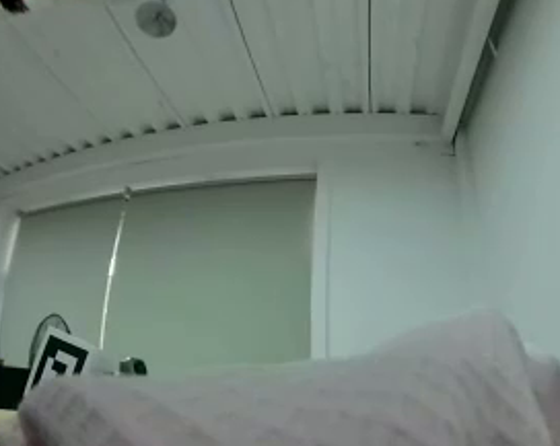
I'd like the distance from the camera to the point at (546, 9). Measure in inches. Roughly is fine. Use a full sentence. Measured from the camera, the point at (546, 9) is 31 in away.
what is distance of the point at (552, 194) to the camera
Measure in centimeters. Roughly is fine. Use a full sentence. Along the camera's viewing axis, the point at (552, 194) is 81 cm out.
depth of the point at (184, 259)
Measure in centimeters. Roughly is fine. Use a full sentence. From where the picture was taken, the point at (184, 259) is about 248 cm away.
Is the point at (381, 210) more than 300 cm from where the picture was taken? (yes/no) no
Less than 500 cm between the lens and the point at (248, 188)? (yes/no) yes
